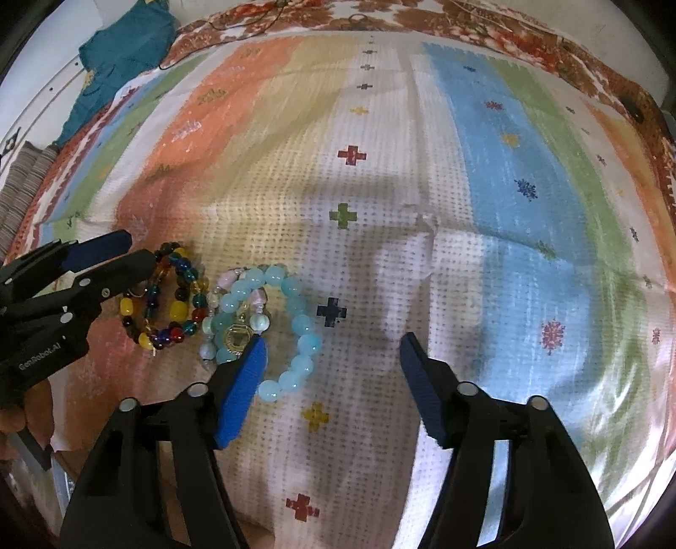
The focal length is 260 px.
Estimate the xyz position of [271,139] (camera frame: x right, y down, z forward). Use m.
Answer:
(-0.055, -0.113, 0.190)

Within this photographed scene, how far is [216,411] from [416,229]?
0.438 ft

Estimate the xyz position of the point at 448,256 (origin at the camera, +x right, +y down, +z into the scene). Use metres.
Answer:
(0.063, -0.011, 0.138)

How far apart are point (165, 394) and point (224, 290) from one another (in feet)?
0.270

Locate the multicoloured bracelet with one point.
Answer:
(178, 309)

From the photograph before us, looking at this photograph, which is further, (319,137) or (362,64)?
(362,64)

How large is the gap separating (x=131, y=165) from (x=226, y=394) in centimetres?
29.8

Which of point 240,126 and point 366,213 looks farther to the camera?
point 240,126

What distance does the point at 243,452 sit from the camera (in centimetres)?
11.4

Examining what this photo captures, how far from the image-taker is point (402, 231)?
14.6cm

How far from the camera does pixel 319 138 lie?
18.4cm

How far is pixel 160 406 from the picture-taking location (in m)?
0.066

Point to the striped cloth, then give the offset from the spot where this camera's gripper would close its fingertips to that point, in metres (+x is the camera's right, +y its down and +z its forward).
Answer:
(507, 190), offset (0.126, -0.100, 0.027)

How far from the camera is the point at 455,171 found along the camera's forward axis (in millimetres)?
163

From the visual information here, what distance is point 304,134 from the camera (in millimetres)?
187

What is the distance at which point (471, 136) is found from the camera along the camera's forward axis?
178 mm

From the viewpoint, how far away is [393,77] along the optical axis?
0.722ft

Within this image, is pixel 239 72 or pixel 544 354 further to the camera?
pixel 239 72

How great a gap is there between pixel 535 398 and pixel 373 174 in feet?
0.515
